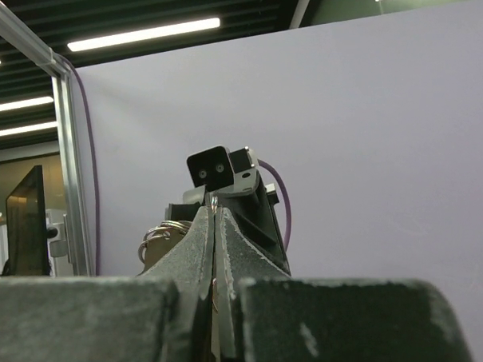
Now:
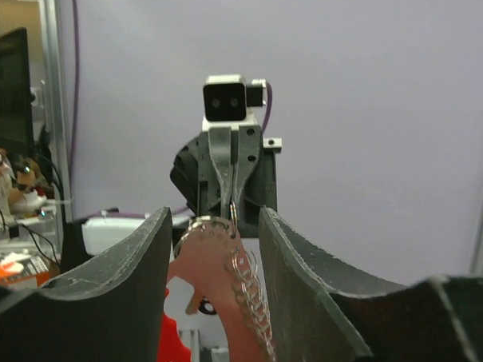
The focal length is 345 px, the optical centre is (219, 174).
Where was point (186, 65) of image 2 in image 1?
hidden
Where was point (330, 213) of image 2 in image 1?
hidden
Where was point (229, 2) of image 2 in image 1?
[232, 108]
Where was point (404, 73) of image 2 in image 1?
[430, 136]
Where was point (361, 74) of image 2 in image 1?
[383, 146]
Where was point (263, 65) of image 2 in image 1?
[279, 157]
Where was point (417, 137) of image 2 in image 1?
[473, 199]
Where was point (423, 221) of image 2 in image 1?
out of view
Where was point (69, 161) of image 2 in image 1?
hidden
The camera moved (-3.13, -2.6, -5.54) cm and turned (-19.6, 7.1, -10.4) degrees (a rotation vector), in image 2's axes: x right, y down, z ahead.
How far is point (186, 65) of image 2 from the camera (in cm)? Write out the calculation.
In image 1: hidden, so can't triangulate
Depth: about 72.1 cm
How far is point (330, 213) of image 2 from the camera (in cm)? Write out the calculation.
In image 1: hidden, so can't triangulate
Depth: about 83.1 cm
